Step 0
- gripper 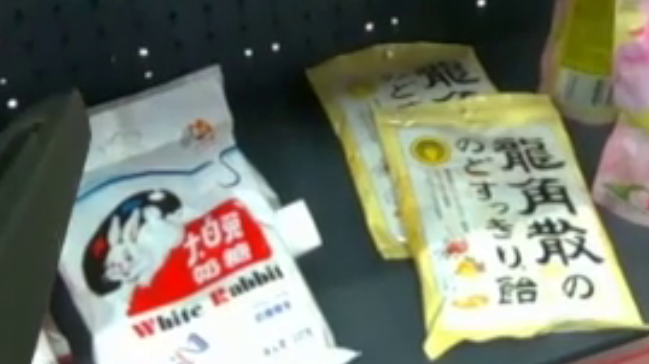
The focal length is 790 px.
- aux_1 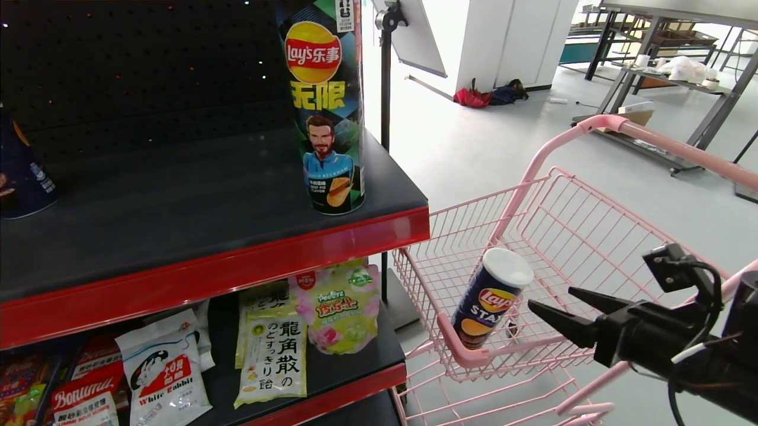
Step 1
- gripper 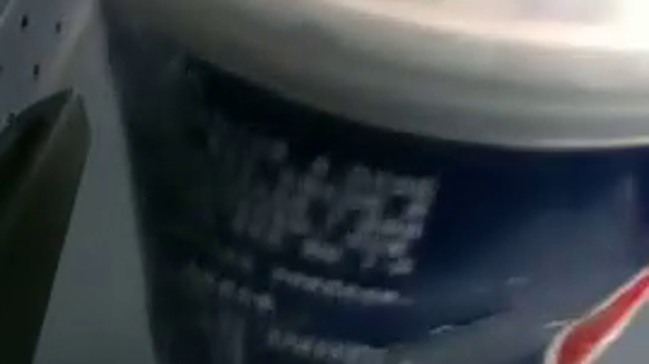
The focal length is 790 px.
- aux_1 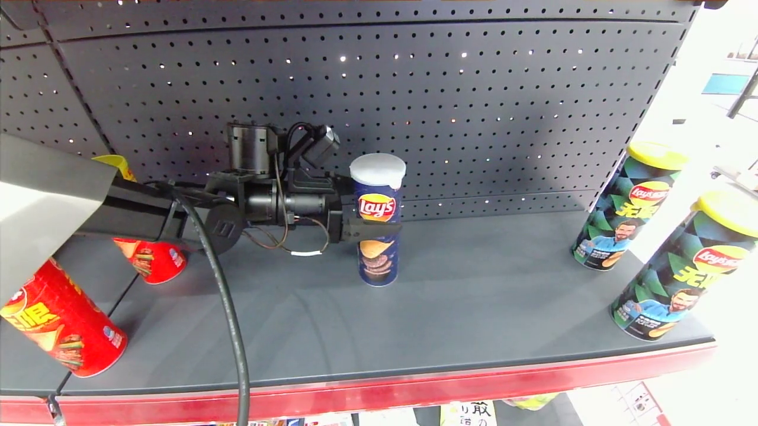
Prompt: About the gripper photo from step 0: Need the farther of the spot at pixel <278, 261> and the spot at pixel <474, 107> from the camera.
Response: the spot at pixel <474, 107>

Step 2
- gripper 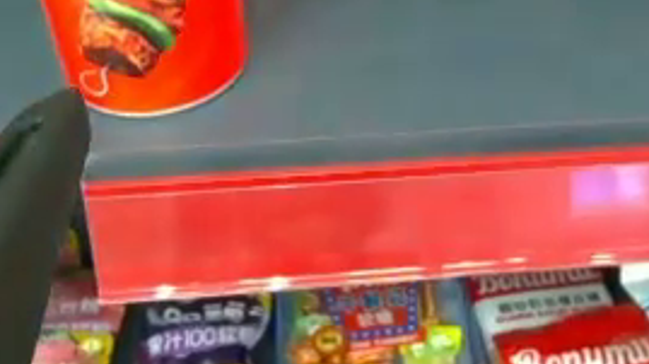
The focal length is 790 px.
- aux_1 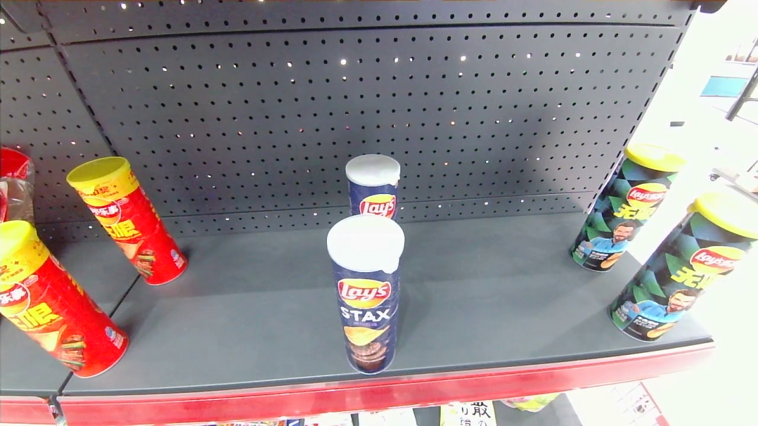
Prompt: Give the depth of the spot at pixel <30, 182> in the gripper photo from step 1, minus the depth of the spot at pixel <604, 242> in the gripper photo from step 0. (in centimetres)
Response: -39.3 cm

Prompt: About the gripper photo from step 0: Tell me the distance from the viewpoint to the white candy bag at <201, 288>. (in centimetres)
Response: 45.1 cm

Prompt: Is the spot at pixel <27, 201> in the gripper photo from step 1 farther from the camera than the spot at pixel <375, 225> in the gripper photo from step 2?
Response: nope

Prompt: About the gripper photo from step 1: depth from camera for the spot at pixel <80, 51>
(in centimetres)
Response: 34.8 cm

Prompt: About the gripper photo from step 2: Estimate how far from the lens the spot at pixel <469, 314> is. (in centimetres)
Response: 66.6 cm

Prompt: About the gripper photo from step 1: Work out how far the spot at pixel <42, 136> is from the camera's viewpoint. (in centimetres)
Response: 11.1 cm

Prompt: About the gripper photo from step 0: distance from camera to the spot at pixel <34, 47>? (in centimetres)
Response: 53.9 cm

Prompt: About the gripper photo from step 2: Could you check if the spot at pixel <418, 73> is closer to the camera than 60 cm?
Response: yep

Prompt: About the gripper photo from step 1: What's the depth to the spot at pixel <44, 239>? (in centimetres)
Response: 10.8 cm

